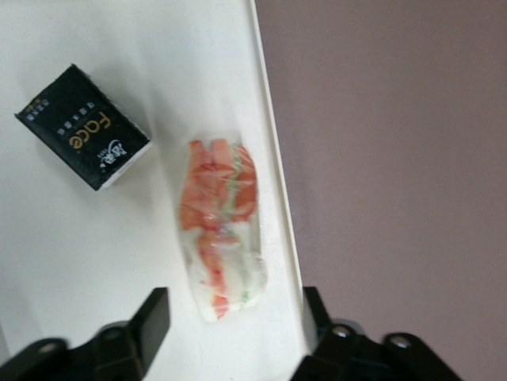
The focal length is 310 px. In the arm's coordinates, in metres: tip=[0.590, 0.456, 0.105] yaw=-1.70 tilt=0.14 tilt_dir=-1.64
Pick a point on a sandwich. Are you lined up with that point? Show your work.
Sandwich: pixel (220, 228)
Going straight down, the gripper lands at: (230, 249)
Gap right in the image: about -0.006 m
Gap up in the image: about 0.016 m
Image right, in the arm's axes = (cos(yaw), sin(yaw)) = (cos(-1.70), sin(-1.70)) = (-0.129, -0.992)
Image up, in the arm's axes = (-sin(yaw), cos(yaw)) = (0.992, -0.129)
Move = gap right * image right + gap up * image up = -0.006 * (-0.129, -0.992) + 0.016 * (0.992, -0.129) = (0.017, 0.004) m
New position = tip + move = (0.590, 0.456) + (0.017, 0.004) = (0.607, 0.460) m
Length of the move = sqrt(0.017^2 + 0.004^2) = 0.017 m
Lined up (within 0.02 m)? 0.017 < 0.02, so yes
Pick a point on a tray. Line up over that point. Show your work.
Tray: pixel (119, 262)
Going straight down, the gripper lands at: (230, 249)
Gap right in the image: about -0.091 m
Gap up in the image: about -0.015 m
Image right, in the arm's axes = (cos(yaw), sin(yaw)) = (cos(-1.70), sin(-1.70)) = (-0.129, -0.992)
Image up, in the arm's axes = (-sin(yaw), cos(yaw)) = (0.992, -0.129)
Move = gap right * image right + gap up * image up = -0.091 * (-0.129, -0.992) + (-0.015) * (0.992, -0.129) = (-0.003, 0.092) m
New position = tip + move = (0.590, 0.456) + (-0.003, 0.092) = (0.587, 0.548) m
Length of the move = sqrt((-0.003)^2 + 0.092^2) = 0.092 m
Already lined up (within 0.02 m)? 0.092 >= 0.02, so no
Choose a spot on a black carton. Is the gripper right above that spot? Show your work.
Black carton: pixel (83, 128)
Going straight down, the gripper lands at: (230, 249)
Gap right in the image: about -0.099 m
Gap up in the image: about 0.092 m
Image right, in the arm's axes = (cos(yaw), sin(yaw)) = (cos(-1.70), sin(-1.70)) = (-0.129, -0.992)
Image up, in the arm's axes = (-sin(yaw), cos(yaw)) = (0.992, -0.129)
Move = gap right * image right + gap up * image up = -0.099 * (-0.129, -0.992) + 0.092 * (0.992, -0.129) = (0.104, 0.086) m
New position = tip + move = (0.590, 0.456) + (0.104, 0.086) = (0.694, 0.542) m
Length of the move = sqrt(0.104^2 + 0.086^2) = 0.135 m
Lined up (within 0.02 m)? 0.135 >= 0.02, so no
